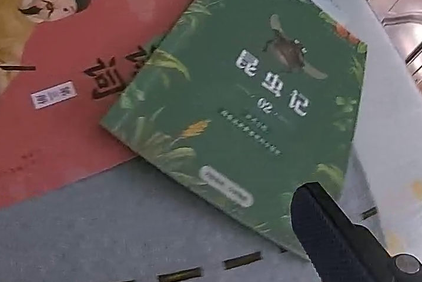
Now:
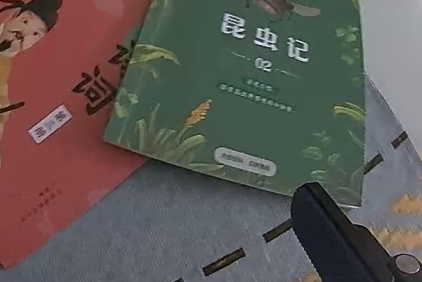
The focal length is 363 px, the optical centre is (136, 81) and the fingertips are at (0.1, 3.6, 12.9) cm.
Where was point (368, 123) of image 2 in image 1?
[345, 188]
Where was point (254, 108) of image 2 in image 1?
[246, 141]
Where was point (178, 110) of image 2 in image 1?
[178, 120]
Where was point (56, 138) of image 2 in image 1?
[55, 109]
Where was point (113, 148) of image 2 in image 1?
[107, 135]
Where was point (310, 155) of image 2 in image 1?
[285, 200]
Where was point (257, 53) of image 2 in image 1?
[261, 94]
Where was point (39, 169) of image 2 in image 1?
[29, 133]
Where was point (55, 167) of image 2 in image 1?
[45, 136]
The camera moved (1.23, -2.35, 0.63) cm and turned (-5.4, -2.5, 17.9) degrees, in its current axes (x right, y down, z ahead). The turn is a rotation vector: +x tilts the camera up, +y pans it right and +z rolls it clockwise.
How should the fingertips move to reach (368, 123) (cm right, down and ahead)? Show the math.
Same point in image 1: (345, 188)
Lens distortion: large, but it mostly cancels out here
Without the rotation = (345, 188) rotated by (5.4, 2.5, -17.9) degrees = (381, 83)
Parallax in y = 83 - 123 = -40 px
Pixels from centre = 83 - 81 = 2 px
Depth = (focal length * move down - pixels from centre * move ahead) / parallax = (363 * (-2.35) - 2 * 0.63) / (-40) = (-853.05 - 1.26) / (-40) = -854.31 / (-40) = 21.4 cm
Right of the camera: about 16.1 cm
Down from the camera: about 2.9 cm
Offset = (right, down, depth) - fingertips = (16.1, 2.9, 21.4) - (0.1, 3.6, 12.9) = (16.0, -0.7, 8.5) cm
Would closing now pinch that exact spot? no
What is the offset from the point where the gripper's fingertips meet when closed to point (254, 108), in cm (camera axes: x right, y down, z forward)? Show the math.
Same point in image 1: (246, 141)
Lens distortion: small
Without the rotation = (246, 141) rotated by (5.4, 2.5, -17.9) degrees = (271, 68)
Parallax in y = 68 - 108 = -40 px
Pixels from centre = 68 - 81 = -13 px
Depth = (focal length * move down - pixels from centre * move ahead) / parallax = (363 * (-2.35) - (-13) * 0.63) / (-40) = (-853.05 - (-8.19)) / (-40) = -844.86 / (-40) = 21.1 cm
Right of the camera: about 7.1 cm
Down from the camera: about 1.7 cm
Offset = (right, down, depth) - fingertips = (7.1, 1.7, 21.1) - (0.1, 3.6, 12.9) = (7.0, -1.9, 8.2) cm
Would closing now pinch that exact spot? no
